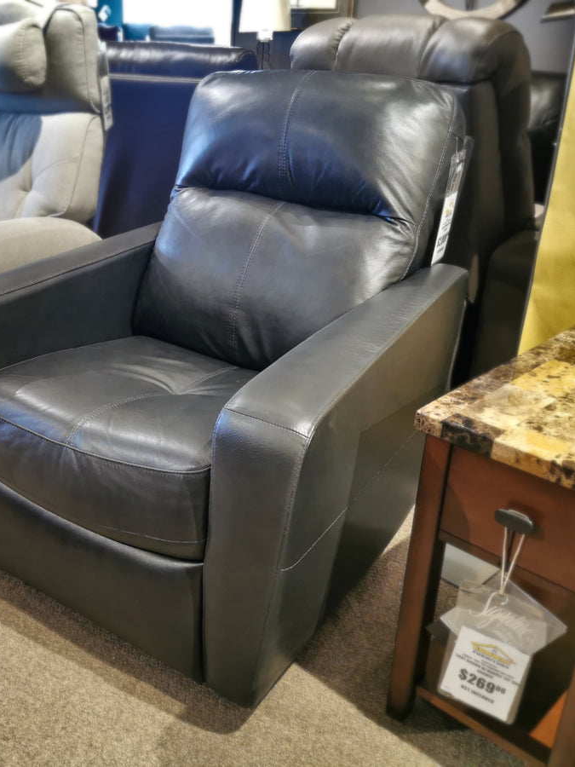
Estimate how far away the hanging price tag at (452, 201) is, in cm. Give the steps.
Opposite edges: (465, 136), (432, 266)
True span ≈ 26.4 cm
Span in the image = sqrt((465 - 432)^2 + (266 - 136)^2) = 134 px
Focal length ≈ 760 px
Depth = focal length * true span / span in the image = 760 * 26.4 / 134 = 149.7 cm
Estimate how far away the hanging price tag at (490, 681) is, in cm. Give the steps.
Opposite edges: (446, 662), (521, 694)
True span ≈ 11.3 cm
Span in the image = sqrt((521 - 446)^2 + (694 - 662)^2) = 82 px
Depth = focal length * true span / span in the image = 760 * 11.3 / 82 = 104.7 cm
